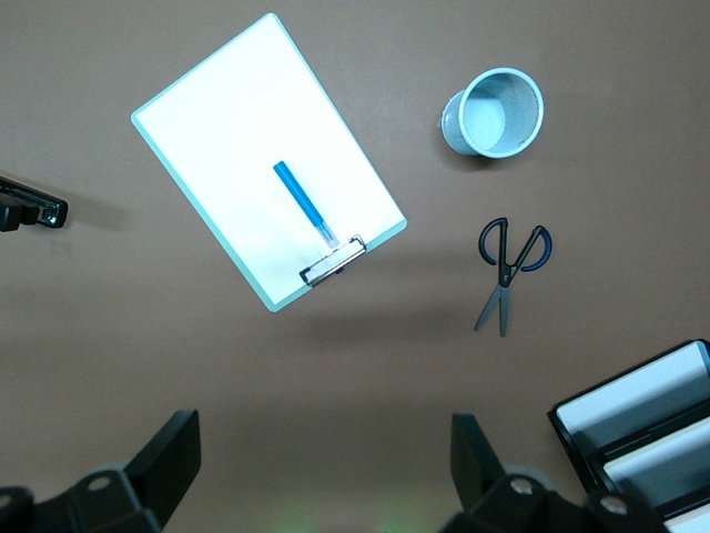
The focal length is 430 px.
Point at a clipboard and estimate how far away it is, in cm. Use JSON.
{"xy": [252, 110], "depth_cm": 53.5}
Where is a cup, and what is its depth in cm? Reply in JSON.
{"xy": [492, 119], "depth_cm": 53.2}
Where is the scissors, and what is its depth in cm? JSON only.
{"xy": [506, 271], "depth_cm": 57.7}
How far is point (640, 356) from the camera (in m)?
0.606
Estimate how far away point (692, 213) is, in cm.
56.8
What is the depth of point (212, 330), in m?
0.593
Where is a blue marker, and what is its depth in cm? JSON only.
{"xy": [302, 199], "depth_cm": 54.3}
